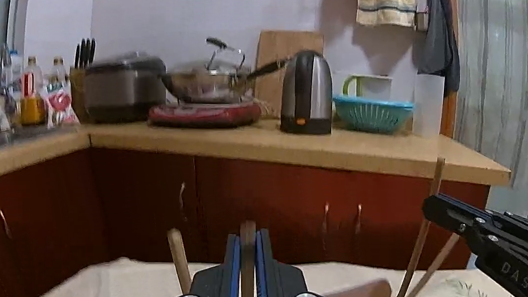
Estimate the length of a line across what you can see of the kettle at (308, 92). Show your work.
Actual size ≈ 13.7 cm
Edges: (282, 91), (332, 93)
Apparent size = √((332 − 282)² + (93 − 91)²) = 50 px
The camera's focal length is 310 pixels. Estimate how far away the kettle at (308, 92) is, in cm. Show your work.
Depth = focal length × actual size ÷ apparent size = 310 × 13.7 ÷ 50 = 84.9 cm
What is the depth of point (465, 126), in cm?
122.2
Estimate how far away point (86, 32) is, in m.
1.356
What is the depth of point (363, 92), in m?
0.934
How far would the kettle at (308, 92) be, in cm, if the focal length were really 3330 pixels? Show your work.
Depth = focal length × actual size ÷ apparent size = 3330 × 13.7 ÷ 50 = 912.4 cm
